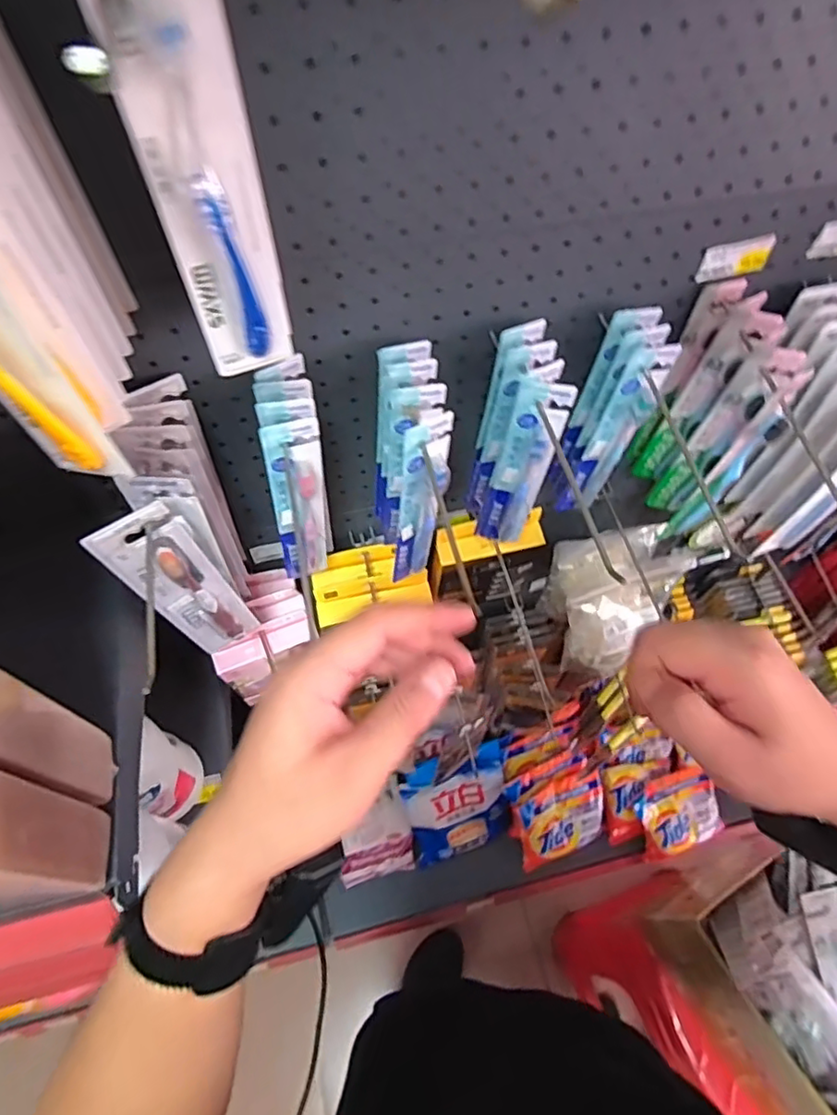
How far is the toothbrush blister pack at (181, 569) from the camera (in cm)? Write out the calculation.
Edge pixels: (117, 520), (247, 636)
Physical size ≈ 14.8 cm
Size in the image = √((247 − 117)² + (636 − 520)²) = 174 px
Focal length ≈ 600 px
Depth = focal length × physical size ÷ size in the image = 600 × 14.8 ÷ 174 = 51.0 cm
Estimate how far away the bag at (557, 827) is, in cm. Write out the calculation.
Edge pixels: (510, 834), (603, 793)
Physical size ≈ 21.7 cm
Size in the image = √((603 − 510)² + (834 − 793)²) = 102 px
Depth = focal length × physical size ÷ size in the image = 600 × 21.7 ÷ 102 = 127.6 cm
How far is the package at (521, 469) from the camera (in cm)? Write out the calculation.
Edge pixels: (550, 383), (498, 542)
Physical size ≈ 15.8 cm
Size in the image = √((550 − 498)² + (542 − 383)²) = 167 px
Depth = focal length × physical size ÷ size in the image = 600 × 15.8 ÷ 167 = 56.8 cm
